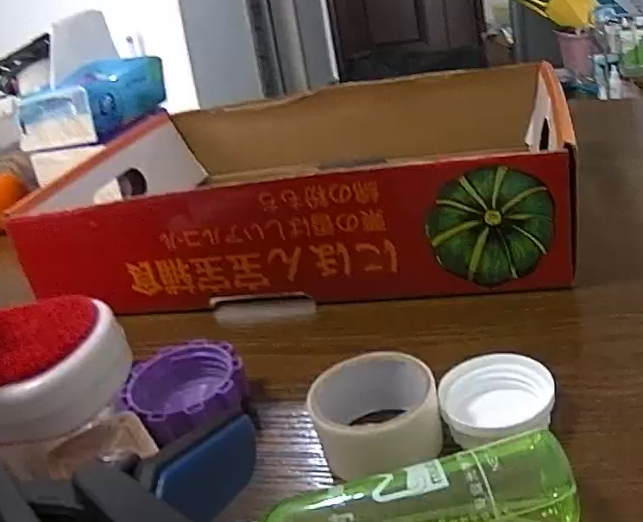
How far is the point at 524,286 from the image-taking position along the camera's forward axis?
0.295m

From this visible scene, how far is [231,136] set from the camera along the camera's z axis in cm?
54.8

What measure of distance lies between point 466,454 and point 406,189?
0.144 meters

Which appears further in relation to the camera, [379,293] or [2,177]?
[2,177]

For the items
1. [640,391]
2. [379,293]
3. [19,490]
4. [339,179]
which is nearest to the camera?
[19,490]

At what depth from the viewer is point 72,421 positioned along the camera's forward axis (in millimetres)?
186

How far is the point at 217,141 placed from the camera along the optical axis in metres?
0.554

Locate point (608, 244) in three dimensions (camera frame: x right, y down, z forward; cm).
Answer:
(15.4, -0.9, 32.3)

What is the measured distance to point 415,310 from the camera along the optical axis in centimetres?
30.7

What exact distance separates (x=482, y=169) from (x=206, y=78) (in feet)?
9.672

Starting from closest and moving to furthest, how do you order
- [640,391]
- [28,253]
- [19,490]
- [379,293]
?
[19,490] < [640,391] < [379,293] < [28,253]

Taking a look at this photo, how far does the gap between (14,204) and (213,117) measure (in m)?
0.241

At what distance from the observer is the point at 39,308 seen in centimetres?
21.3

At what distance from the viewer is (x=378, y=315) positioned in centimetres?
31.1

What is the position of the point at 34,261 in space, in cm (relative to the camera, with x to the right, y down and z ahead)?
(-18.0, 0.0, 37.0)

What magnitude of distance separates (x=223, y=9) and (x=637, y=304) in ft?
10.776

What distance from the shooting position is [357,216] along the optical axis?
0.299 m

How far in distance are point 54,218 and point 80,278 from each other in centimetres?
3.9

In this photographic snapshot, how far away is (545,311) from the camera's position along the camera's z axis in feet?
0.917

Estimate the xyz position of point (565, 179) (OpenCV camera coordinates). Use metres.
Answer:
(0.105, -0.036, 0.264)

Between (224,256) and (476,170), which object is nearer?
(476,170)

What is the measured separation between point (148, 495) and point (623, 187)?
38.6 cm

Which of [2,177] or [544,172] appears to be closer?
[544,172]
